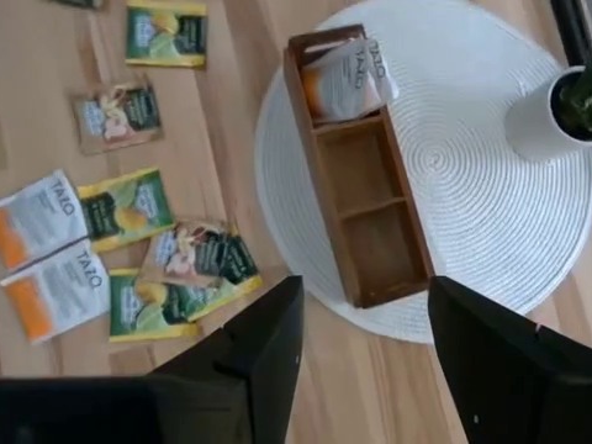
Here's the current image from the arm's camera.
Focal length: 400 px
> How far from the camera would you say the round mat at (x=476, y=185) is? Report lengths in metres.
0.403 metres
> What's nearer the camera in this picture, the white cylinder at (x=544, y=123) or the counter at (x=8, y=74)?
the white cylinder
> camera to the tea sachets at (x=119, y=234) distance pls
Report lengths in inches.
15.1 inches
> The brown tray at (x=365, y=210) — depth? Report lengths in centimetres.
35.7 centimetres
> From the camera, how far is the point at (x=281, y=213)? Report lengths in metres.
0.396 metres
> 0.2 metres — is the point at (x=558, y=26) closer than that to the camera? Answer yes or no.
no
